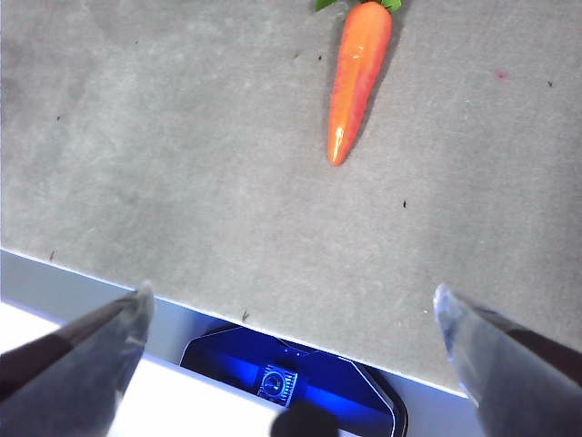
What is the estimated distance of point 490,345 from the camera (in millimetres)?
104

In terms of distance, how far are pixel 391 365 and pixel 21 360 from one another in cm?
26.8

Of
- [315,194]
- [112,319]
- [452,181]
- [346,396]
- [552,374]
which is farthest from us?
[346,396]

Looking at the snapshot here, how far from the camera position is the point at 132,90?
43.6 cm

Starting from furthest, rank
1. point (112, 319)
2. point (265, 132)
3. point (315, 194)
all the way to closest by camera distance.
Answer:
point (265, 132), point (315, 194), point (112, 319)

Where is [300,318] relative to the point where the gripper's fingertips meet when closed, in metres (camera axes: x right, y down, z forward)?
(0.002, 0.056, 0.198)

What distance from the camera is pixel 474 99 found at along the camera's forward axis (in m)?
0.340

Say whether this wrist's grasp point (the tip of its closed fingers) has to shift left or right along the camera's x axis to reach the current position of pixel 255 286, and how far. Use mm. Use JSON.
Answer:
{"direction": "left", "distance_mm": 36}

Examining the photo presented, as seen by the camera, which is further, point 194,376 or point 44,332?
point 44,332

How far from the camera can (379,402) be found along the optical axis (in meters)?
0.868

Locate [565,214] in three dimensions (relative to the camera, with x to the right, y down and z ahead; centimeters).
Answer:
(19.5, -0.2, 30.1)

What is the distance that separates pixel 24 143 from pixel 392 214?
410 mm

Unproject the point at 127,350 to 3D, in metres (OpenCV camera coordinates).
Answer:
(-0.046, 0.036, 0.112)

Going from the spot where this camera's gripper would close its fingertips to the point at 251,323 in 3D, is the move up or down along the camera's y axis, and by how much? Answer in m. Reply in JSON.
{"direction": "down", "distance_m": 0.063}

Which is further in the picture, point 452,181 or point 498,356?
point 452,181

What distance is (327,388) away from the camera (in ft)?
2.948

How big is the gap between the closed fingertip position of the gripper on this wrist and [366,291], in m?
0.200

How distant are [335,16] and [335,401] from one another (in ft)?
2.525

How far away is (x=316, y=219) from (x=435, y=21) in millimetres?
207

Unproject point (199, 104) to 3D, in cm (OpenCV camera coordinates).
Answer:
(-9.8, -11.3, 40.9)

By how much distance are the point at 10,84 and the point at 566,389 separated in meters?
0.602

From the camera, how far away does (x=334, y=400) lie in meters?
0.890

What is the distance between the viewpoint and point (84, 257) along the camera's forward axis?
0.400m

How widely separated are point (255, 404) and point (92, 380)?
0.825 ft

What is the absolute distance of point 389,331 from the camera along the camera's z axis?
0.312m

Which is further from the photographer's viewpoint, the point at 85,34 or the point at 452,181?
the point at 85,34

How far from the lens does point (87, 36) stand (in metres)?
0.475
